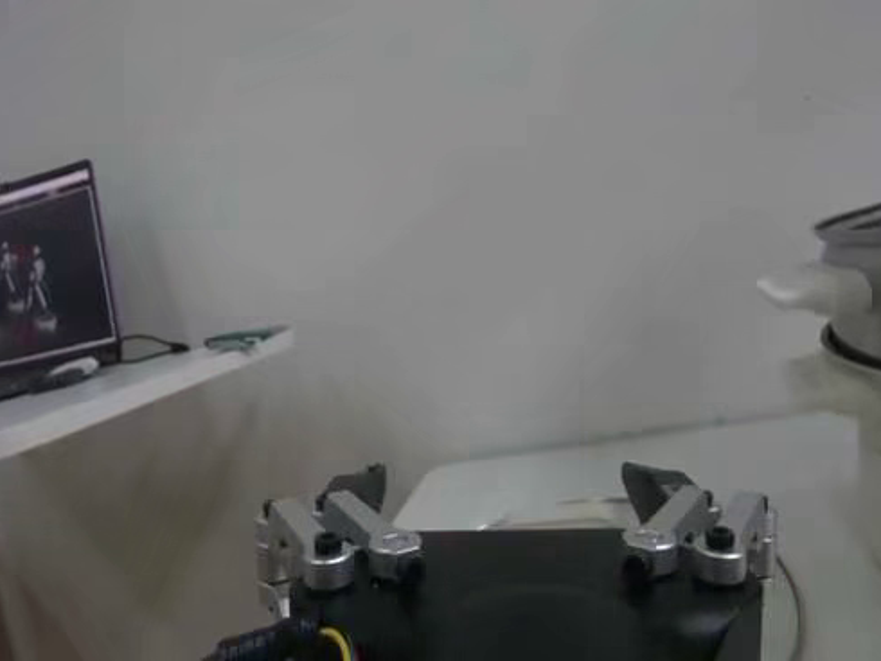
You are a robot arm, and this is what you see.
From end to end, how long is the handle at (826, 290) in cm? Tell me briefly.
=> A ruler laid along the handle at (826, 290) would read about 5.9 centimetres.
